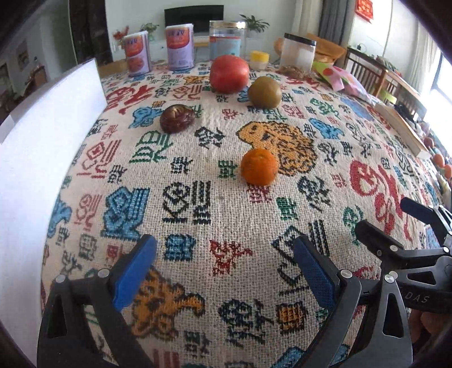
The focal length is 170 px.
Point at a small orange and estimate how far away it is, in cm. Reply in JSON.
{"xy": [258, 167], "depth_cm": 13.6}
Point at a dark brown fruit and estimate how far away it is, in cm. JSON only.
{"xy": [176, 118], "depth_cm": 17.8}
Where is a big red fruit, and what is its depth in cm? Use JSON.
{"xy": [229, 74], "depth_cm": 21.4}
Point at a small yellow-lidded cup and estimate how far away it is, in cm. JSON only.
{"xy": [259, 60], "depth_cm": 33.5}
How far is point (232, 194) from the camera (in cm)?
14.6
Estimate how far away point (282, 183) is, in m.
0.153
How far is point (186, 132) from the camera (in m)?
0.191
